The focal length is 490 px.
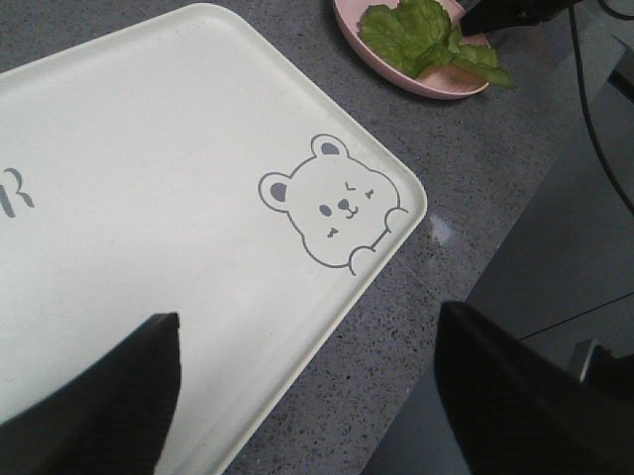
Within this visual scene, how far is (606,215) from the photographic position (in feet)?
3.131

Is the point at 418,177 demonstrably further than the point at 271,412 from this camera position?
Yes

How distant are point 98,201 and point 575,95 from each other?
57.7cm

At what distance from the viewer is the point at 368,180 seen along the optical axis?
0.401 metres

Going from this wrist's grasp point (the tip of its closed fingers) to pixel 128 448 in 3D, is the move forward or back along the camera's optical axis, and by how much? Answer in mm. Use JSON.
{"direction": "back", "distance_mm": 35}

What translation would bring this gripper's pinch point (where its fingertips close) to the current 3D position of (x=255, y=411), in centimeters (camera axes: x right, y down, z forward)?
(-2.8, 7.8, 15.3)

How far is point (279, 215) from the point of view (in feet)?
1.148

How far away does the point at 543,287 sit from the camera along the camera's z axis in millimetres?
1133

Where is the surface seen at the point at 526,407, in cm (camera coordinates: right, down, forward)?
(3.4, 3.0, 7.7)

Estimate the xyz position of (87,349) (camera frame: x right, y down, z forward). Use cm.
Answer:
(-11.4, 7.0, 26.0)

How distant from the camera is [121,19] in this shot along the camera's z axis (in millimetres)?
397

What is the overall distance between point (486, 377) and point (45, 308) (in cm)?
24.3

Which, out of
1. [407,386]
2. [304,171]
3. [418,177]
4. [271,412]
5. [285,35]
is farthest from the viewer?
[285,35]

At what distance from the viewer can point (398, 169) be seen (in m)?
0.411

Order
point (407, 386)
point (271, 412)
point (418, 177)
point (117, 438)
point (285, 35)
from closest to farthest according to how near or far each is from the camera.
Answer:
point (117, 438), point (271, 412), point (407, 386), point (418, 177), point (285, 35)

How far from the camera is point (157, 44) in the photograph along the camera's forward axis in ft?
1.277

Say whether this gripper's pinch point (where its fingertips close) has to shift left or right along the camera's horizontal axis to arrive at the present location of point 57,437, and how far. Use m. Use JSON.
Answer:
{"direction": "left", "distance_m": 0.034}

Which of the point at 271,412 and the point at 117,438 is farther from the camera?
the point at 271,412

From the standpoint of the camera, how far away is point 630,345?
1.070m

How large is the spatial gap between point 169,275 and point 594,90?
608mm

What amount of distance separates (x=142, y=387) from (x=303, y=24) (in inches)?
17.88

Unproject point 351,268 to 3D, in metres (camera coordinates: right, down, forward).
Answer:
(0.033, 0.037, 0.348)

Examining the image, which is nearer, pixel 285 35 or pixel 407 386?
pixel 407 386

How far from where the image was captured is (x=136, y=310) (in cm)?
27.9

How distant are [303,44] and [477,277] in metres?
0.268

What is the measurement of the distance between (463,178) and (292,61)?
0.626ft

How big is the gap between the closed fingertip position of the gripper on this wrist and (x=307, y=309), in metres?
0.200
